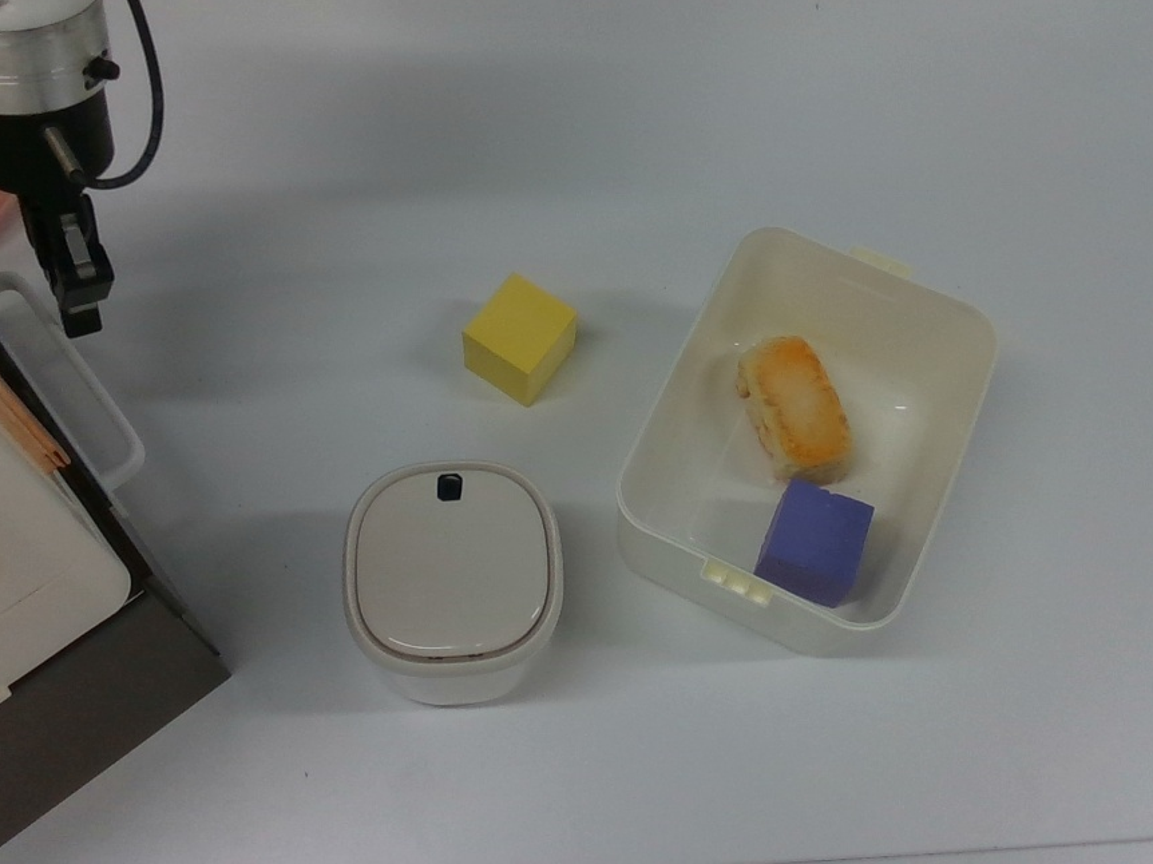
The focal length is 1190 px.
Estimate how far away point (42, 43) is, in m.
0.573
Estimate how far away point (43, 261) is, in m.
0.687
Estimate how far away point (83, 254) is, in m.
0.658
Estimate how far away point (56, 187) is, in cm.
63.7
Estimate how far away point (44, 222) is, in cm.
65.8
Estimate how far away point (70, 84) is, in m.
0.596
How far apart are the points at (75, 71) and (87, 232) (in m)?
0.099
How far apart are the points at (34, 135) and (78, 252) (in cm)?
7.2
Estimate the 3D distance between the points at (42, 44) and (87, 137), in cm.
6.6
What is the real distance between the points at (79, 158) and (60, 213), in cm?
3.4
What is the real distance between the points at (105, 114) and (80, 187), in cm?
4.2
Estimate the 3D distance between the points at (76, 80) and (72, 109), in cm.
3.2
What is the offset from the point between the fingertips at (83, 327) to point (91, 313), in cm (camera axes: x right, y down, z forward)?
1.3, -0.7, -2.1
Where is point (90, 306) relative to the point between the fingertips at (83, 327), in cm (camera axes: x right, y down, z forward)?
1.4, -1.1, -2.5
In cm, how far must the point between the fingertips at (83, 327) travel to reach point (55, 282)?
5.6
